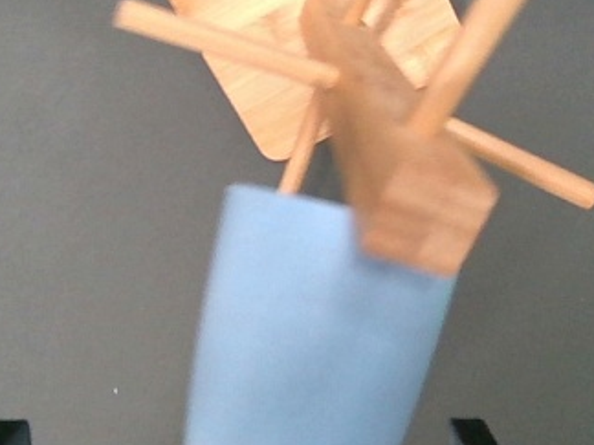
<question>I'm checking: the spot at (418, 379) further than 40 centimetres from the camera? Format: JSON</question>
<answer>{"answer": false}</answer>
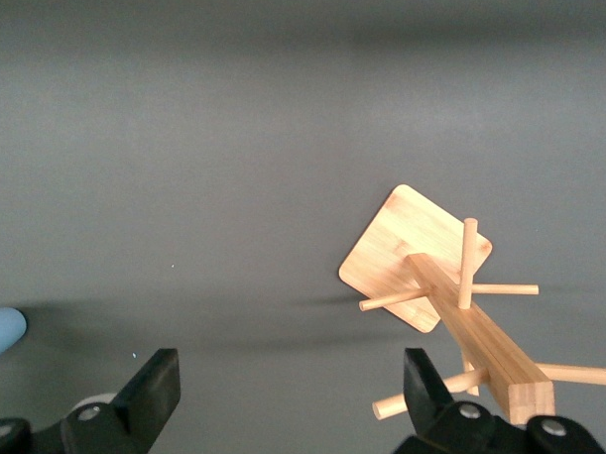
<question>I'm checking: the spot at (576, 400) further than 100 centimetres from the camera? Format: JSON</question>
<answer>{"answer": false}</answer>
